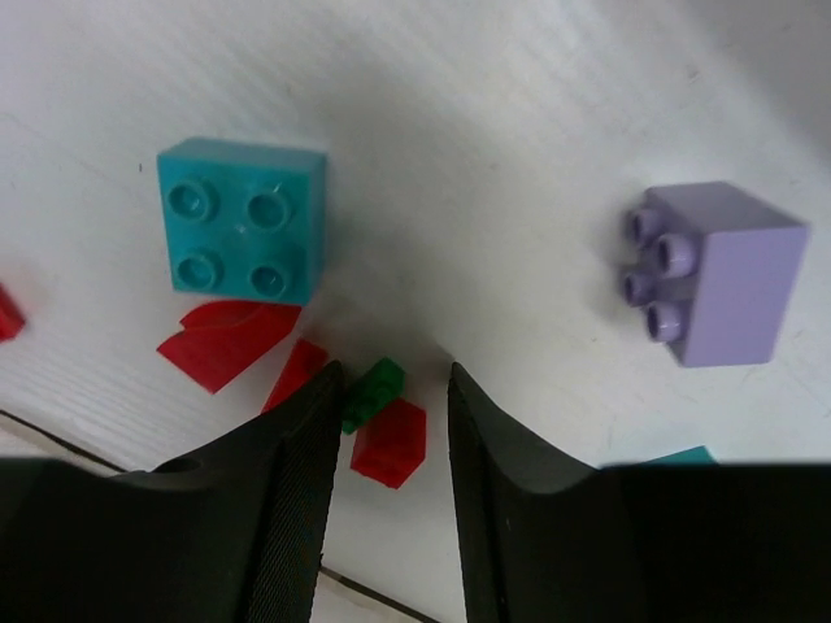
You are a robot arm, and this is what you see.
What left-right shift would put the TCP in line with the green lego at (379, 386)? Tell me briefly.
About 0.004 m to the left, I think.
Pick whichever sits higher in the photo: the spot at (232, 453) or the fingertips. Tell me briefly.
In the photo, the fingertips appear higher than the spot at (232, 453).
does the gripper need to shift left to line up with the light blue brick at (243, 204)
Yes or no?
yes
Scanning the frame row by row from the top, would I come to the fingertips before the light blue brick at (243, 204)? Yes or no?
No.
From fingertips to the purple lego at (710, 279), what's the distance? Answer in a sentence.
The purple lego at (710, 279) is 0.085 m away.
